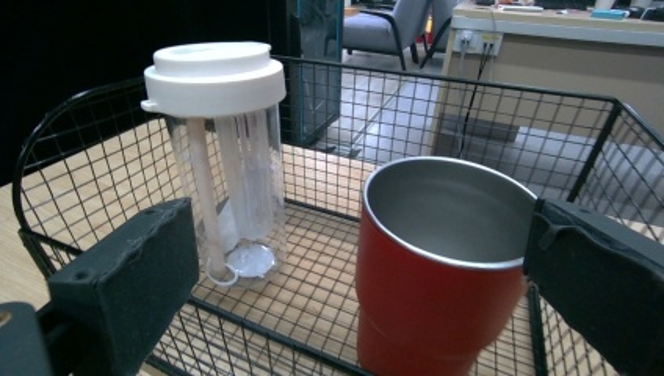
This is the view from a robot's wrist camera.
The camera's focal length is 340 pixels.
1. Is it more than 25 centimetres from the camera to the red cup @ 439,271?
no
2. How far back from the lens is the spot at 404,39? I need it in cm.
312.0
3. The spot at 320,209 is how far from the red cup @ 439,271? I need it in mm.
249
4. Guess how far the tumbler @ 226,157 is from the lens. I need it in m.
0.211
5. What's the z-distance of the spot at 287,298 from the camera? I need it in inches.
11.0
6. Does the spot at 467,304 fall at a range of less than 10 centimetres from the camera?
no
